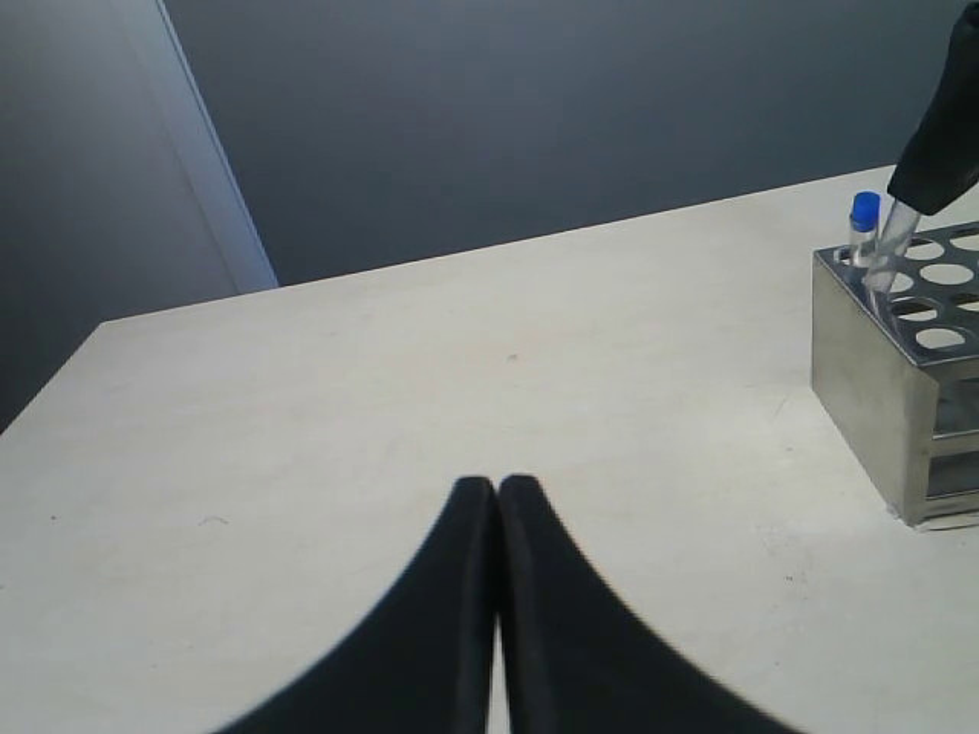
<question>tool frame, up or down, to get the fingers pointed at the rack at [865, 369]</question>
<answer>down</answer>
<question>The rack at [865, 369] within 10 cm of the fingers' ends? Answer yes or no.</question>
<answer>no</answer>
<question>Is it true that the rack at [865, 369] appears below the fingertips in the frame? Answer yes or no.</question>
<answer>no</answer>
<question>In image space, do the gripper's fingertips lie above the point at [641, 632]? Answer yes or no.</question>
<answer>yes</answer>
